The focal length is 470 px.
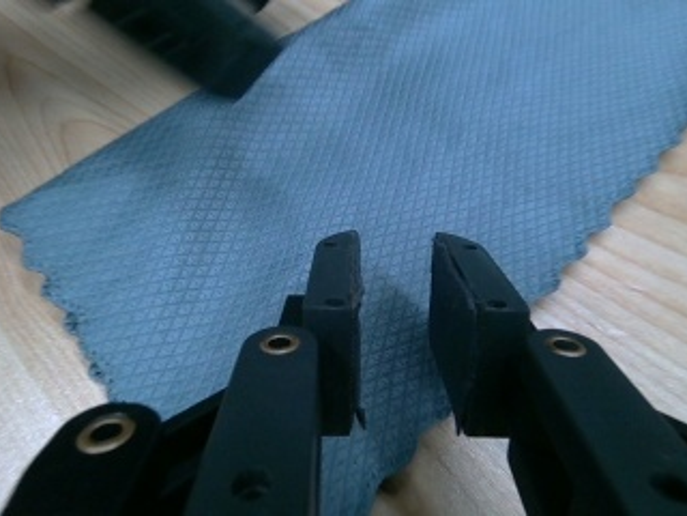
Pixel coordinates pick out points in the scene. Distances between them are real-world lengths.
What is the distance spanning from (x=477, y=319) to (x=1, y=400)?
0.11 metres

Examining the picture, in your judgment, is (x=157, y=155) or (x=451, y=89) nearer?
(x=157, y=155)

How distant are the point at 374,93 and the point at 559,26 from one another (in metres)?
0.08

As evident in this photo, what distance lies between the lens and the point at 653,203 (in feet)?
0.43

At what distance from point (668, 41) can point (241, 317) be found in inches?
7.21

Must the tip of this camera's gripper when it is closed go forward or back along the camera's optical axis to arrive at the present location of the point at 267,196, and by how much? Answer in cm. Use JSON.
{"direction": "forward", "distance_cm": 1.9}

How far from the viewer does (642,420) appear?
5.1 cm

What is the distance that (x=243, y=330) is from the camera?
101mm

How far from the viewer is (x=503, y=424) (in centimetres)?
7.0

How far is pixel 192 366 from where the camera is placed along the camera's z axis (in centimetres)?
9.7

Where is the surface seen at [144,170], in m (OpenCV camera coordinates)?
(-0.054, -0.024, 0.129)

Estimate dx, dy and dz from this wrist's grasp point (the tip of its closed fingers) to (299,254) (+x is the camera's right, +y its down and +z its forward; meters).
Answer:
(-0.023, -0.007, -0.001)

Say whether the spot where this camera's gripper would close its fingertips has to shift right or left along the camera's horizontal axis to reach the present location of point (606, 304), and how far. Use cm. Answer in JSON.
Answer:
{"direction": "right", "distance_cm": 5.5}

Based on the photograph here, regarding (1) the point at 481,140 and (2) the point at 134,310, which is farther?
(1) the point at 481,140

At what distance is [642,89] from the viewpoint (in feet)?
0.51

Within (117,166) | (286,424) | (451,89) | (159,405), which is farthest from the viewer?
(451,89)

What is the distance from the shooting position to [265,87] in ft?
0.51

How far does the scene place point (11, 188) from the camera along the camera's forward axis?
0.463 feet

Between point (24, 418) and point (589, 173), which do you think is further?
point (589, 173)

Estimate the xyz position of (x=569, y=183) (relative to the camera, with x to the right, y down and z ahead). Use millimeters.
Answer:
(67, -22, 135)

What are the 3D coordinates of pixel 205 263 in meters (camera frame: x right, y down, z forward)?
(-0.032, 0.001, 0.109)

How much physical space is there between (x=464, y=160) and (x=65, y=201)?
0.11 m

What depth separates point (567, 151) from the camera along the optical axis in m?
0.14

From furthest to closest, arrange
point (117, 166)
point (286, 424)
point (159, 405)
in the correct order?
1. point (117, 166)
2. point (159, 405)
3. point (286, 424)

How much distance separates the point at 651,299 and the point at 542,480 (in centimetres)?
8.0

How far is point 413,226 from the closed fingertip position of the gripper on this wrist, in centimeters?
1.6

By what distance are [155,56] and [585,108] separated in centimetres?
13.0
